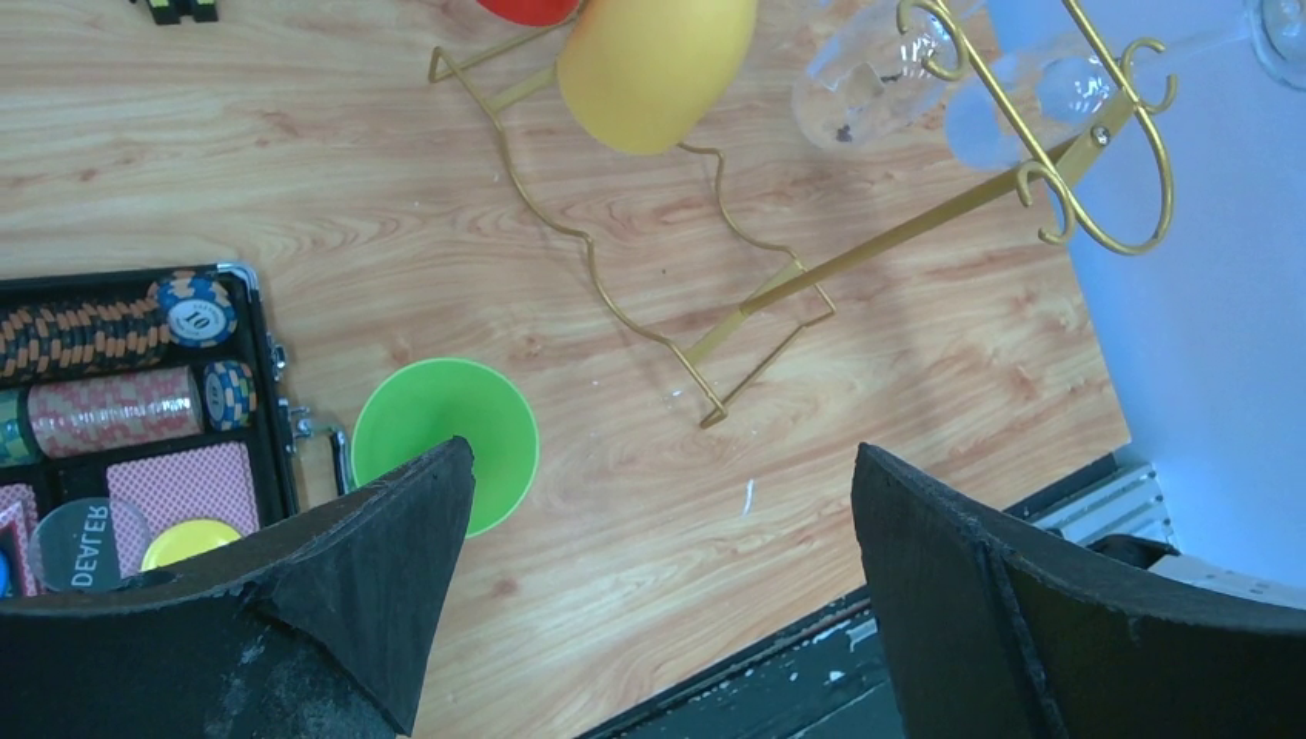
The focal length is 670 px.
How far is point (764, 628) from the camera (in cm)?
54.2
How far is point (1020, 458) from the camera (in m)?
0.711
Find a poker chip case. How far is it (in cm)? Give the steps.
Location: (151, 422)
Edge pixels: (154, 270), (174, 525)
Apparent size = sqrt((174 - 154)^2 + (525 - 270)^2) = 256 px
Actual size: about 14.4 cm
Distance from the camera = focal length * actual size / apparent size = 670 * 14.4 / 256 = 37.7 cm
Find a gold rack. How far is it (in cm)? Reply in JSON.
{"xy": [1054, 165], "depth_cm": 26.6}
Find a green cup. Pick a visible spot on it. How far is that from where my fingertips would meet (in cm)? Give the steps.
Where the fingertips would meet: pixel (658, 454), depth: about 14.9 cm
Green cup: pixel (447, 399), depth: about 32.4 cm
Forward = object depth - fingertip depth = 32.4 - 14.9 = 17.5 cm
Right of the fingertips: about -10.5 cm
Down from the fingertips: about -0.6 cm
Distance = sqrt(forward^2 + right^2 + down^2) = sqrt(17.5^2 + (-10.5)^2 + (-0.6)^2) = 20.4 cm
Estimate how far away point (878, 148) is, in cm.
70.0
